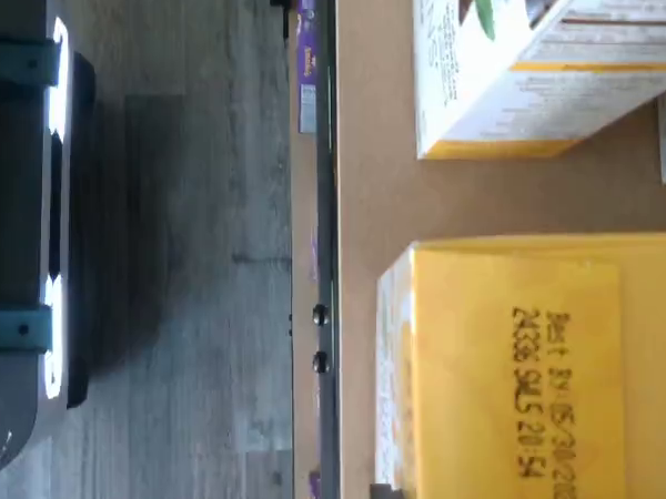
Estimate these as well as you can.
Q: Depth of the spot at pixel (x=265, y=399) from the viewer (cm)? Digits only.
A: 95
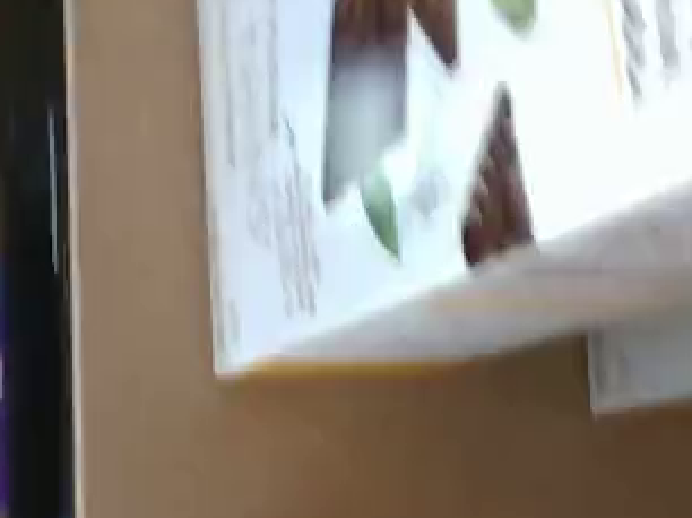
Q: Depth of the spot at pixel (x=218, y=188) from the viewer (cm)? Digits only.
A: 29
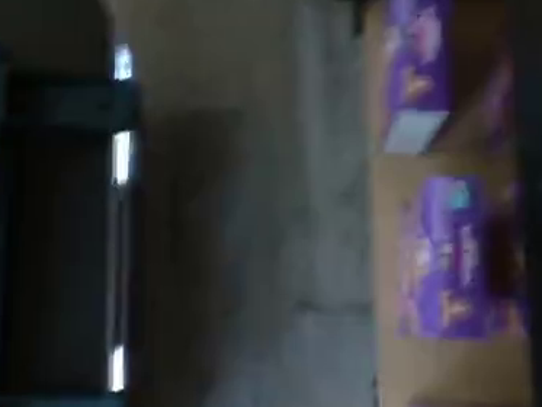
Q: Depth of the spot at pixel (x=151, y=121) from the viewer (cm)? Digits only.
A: 106
